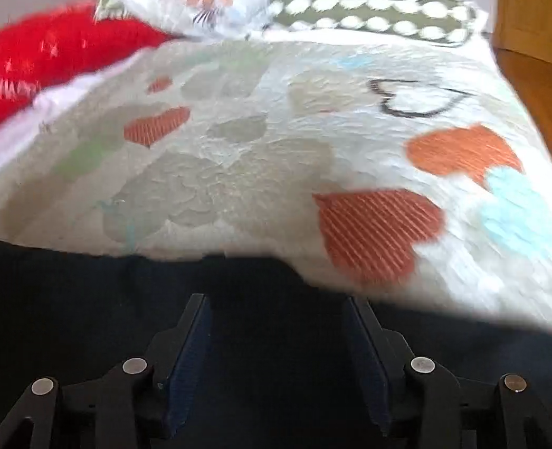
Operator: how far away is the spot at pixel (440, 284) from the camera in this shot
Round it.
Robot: Depth: 18 centimeters.
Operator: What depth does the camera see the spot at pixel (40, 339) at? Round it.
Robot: Looks like 16 centimeters.
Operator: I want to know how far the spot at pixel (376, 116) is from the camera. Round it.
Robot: Approximately 31 centimeters.
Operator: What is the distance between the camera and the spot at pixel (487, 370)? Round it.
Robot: Approximately 14 centimeters.
